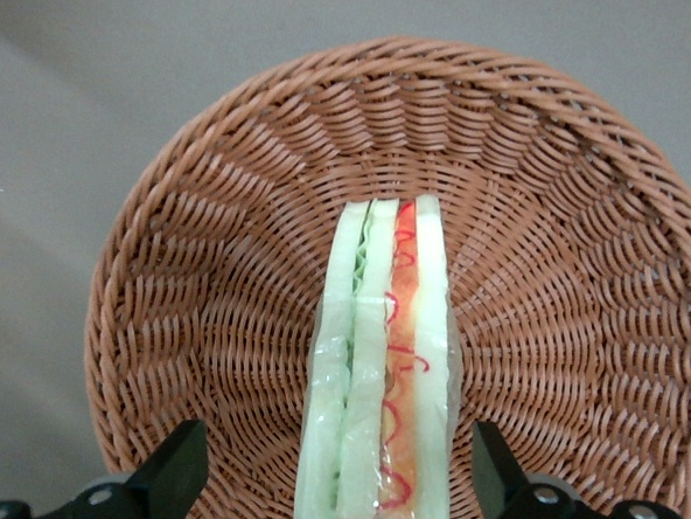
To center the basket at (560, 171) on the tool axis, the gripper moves 9.9 centimeters right and 9.5 centimeters up.
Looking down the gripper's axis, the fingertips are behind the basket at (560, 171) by 6.4 centimeters.
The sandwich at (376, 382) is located 2.2 centimeters from the end effector's fingertips.
